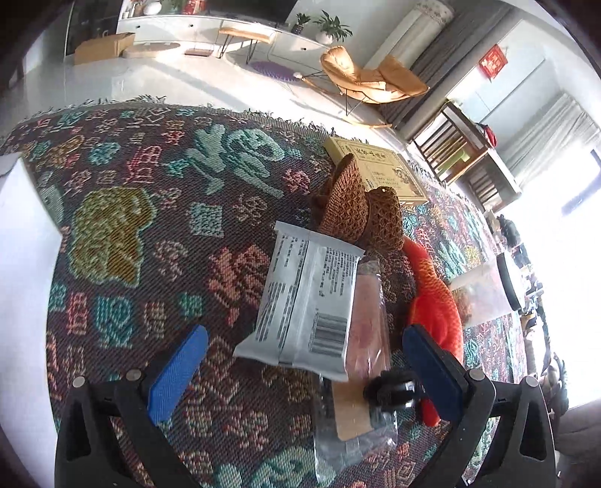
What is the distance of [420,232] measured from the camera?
353mm

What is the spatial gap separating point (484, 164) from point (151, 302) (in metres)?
3.731

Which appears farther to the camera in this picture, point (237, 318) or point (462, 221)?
point (462, 221)

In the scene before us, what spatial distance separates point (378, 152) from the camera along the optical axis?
0.369 metres

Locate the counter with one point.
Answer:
[181,28]

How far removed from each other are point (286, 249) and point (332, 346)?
0.283ft

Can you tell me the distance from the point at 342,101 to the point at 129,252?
7.419 ft

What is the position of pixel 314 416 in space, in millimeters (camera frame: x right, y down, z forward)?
(9, 133, 162)

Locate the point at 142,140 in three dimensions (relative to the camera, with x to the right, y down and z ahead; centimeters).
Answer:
(-19.2, -14.1, 19.9)

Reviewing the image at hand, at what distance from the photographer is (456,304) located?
27.4cm

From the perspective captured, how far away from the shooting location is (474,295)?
0.250m

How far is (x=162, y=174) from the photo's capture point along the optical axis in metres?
0.195

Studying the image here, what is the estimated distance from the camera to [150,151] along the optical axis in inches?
7.83

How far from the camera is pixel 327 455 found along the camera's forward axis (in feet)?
0.484

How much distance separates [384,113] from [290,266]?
8.654 feet

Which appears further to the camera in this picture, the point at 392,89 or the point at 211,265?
the point at 392,89

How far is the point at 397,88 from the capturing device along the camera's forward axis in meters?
1.479
